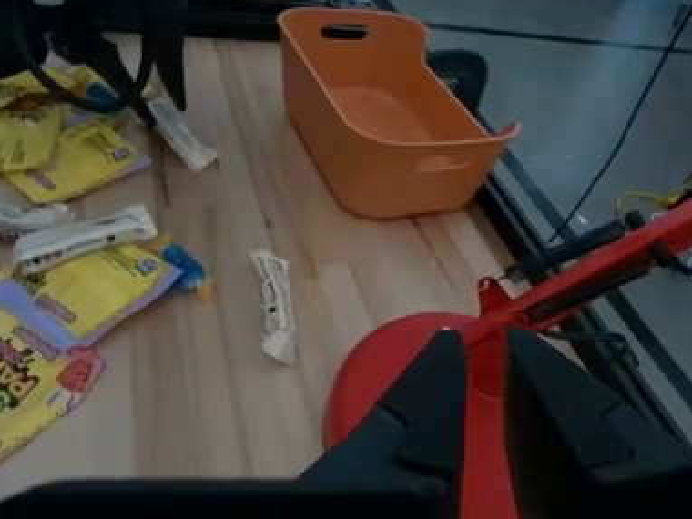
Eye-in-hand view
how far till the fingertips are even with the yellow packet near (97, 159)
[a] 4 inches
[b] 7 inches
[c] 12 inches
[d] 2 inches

c

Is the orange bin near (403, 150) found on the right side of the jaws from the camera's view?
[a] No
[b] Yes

a

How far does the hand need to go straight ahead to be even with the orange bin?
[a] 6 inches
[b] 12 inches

b

